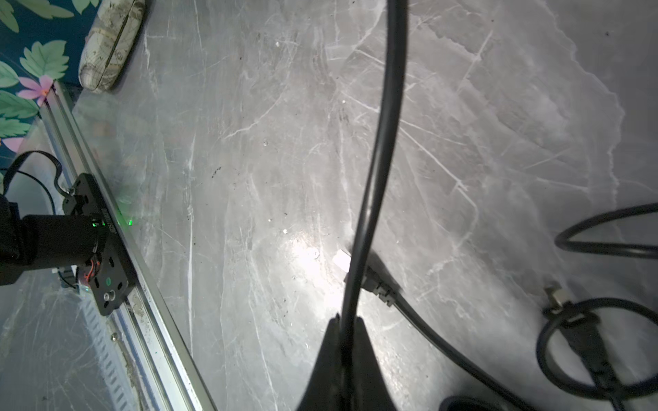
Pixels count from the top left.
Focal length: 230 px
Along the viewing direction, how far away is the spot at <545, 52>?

Approx. 0.167m.

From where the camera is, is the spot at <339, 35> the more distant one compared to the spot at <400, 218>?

Yes.

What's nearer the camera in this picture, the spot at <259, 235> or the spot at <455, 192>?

The spot at <455, 192>.

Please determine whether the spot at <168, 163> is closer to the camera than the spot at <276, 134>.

No.

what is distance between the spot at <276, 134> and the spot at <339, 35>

Approx. 0.111m.

